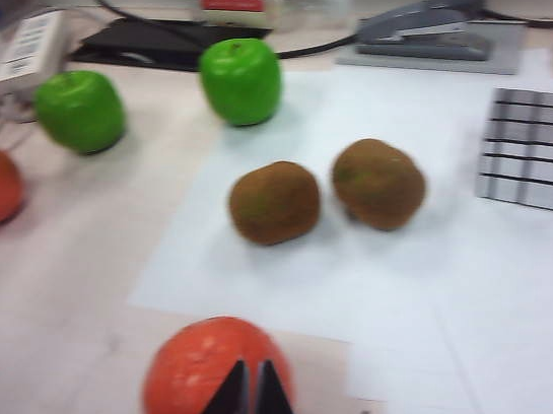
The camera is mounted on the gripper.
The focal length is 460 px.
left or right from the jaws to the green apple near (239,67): Left.
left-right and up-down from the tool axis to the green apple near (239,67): 4.8 centimetres to the left, 4.1 centimetres down.
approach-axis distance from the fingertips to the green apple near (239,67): 33.9 centimetres.
